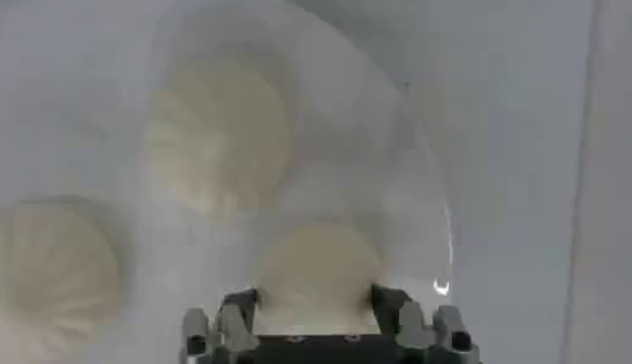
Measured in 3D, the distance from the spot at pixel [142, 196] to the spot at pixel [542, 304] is 11.1 in.
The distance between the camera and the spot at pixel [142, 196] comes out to 8.3 in.
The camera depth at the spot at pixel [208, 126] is 8.5 in.
